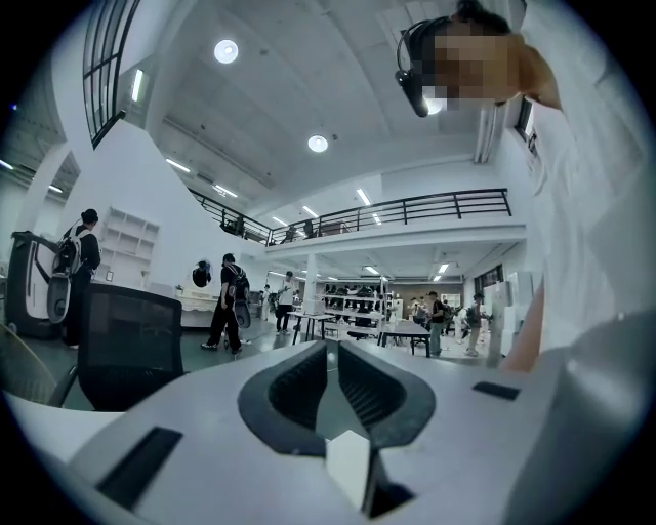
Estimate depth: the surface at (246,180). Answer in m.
It's 5.99 m away.
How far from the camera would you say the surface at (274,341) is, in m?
Around 3.09 m.
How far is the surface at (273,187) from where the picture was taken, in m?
6.45 m from the camera.
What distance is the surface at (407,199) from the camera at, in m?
Its depth is about 3.54 m.
